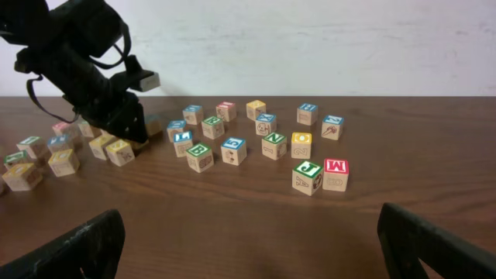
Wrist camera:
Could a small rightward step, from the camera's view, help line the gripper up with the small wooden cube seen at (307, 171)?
Yes.

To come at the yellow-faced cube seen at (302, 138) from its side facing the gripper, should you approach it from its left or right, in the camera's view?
Left.

